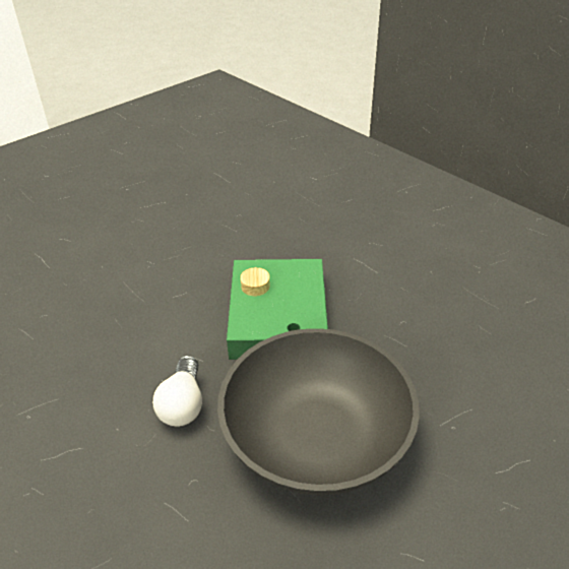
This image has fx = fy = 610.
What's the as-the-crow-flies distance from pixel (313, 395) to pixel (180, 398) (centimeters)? 7 cm
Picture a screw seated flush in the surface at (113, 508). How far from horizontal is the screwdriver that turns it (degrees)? 90°
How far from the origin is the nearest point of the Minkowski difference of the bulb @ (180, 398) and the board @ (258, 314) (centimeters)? 2 cm
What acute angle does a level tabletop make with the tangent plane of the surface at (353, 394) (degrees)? 28°
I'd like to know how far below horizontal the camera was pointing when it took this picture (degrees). 41°
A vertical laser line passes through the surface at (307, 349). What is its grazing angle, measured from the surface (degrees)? 28°
